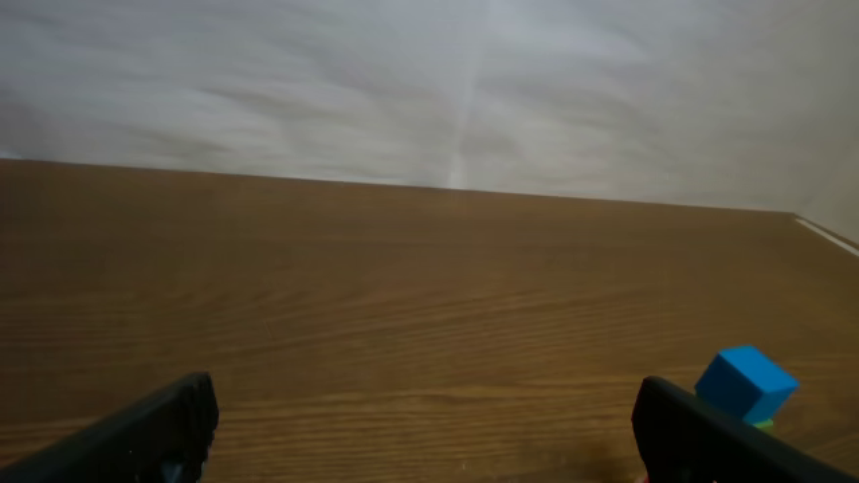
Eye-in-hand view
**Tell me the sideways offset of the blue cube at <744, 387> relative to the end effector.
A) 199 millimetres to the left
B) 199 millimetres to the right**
B

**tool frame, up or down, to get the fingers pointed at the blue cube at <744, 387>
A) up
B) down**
B

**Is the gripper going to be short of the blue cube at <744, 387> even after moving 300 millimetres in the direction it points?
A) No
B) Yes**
A

